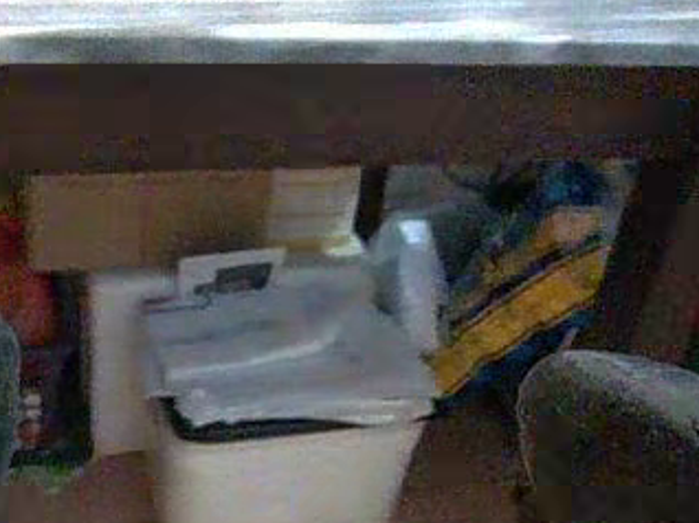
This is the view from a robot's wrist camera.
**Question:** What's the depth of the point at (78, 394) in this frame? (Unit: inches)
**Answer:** Maybe 45.4 inches.

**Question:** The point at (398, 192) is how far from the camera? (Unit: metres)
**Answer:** Around 1.353 metres.

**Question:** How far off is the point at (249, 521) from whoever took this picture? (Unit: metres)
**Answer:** About 1.035 metres from the camera.

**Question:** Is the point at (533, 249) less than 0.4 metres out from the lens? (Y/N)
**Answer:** N.

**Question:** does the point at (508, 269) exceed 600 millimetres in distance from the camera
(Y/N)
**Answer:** Y.

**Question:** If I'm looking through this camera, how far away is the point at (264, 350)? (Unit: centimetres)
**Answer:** The camera is 100.6 centimetres from the point at (264, 350).

